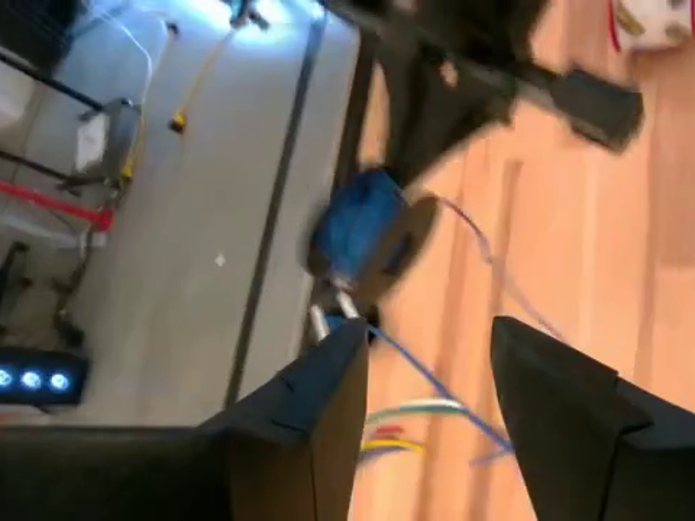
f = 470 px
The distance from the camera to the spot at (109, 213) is 300 cm.
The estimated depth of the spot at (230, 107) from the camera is 248 cm.
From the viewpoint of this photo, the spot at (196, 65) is 287 cm away.
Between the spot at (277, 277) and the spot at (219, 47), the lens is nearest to the spot at (277, 277).
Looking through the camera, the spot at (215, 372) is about 191 cm away.
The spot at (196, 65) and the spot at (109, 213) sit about 105 cm from each other.
